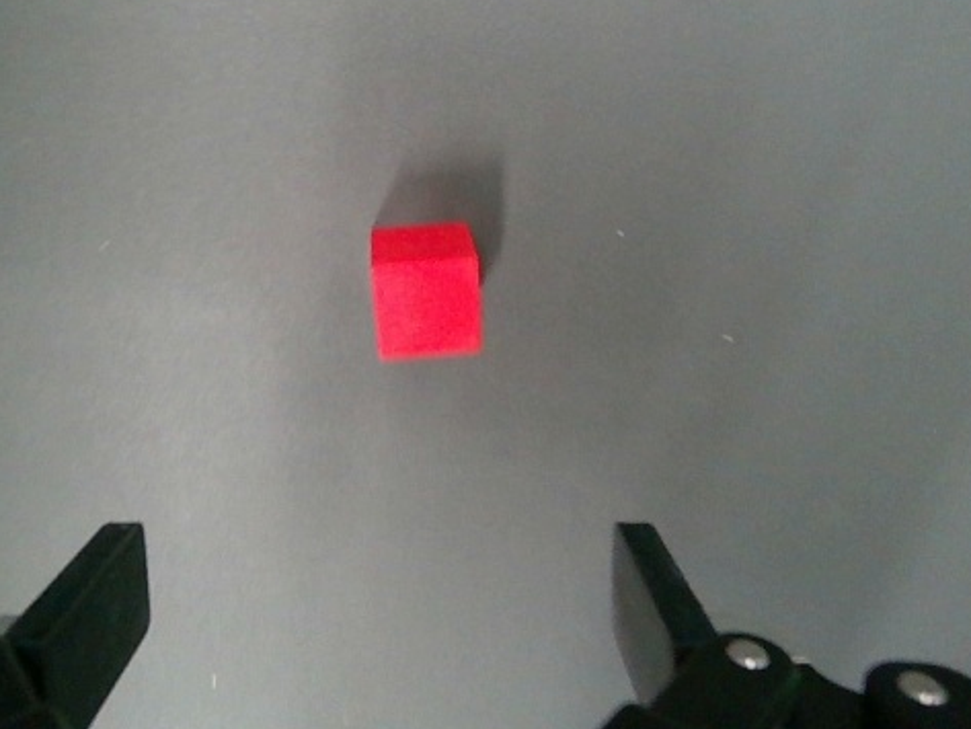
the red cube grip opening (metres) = 0.033
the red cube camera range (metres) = 0.250
